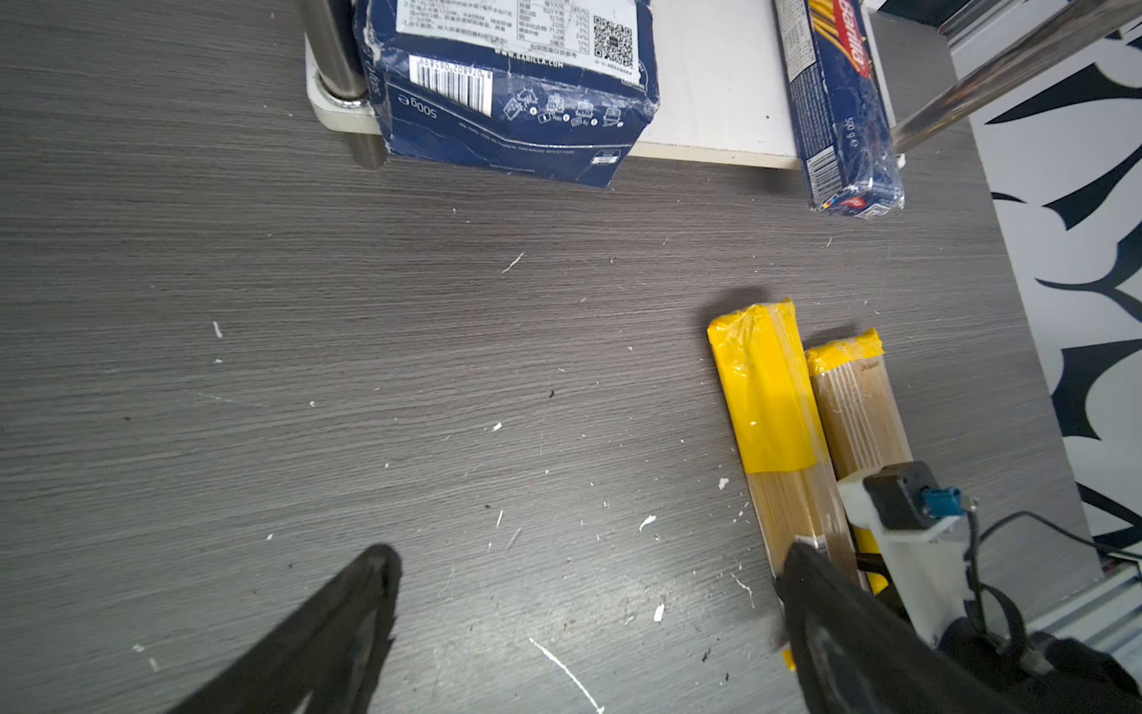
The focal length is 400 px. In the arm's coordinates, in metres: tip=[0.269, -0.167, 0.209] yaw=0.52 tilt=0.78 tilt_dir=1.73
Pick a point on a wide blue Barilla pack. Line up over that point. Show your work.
Wide blue Barilla pack: pixel (505, 85)
Where the gripper would land: (489, 493)
Offset right in the picture ≈ -0.017 m (as if seen from straight overhead; perspective puts the point's pixel right of the landing spot)
Offset up in the picture ≈ 0.179 m
Picture right, in the arm's axes = (cos(yaw), sin(yaw)) = (cos(0.52), sin(0.52)) = (0.868, 0.497)
Picture up, in the arm's axes = (-sin(yaw), cos(yaw)) = (-0.497, 0.868)
Move = offset right * picture right + offset up * picture up = -0.017 * (0.868, 0.497) + 0.179 * (-0.497, 0.868) = (-0.104, 0.147) m
Target = tip + move = (0.269, -0.167) + (-0.104, 0.147) = (0.165, -0.020) m
Distance to move = sqrt((-0.104)^2 + 0.147^2) = 0.180 m
Lined up to begin with (within 0.02 m)? 0.180 >= 0.02, so no
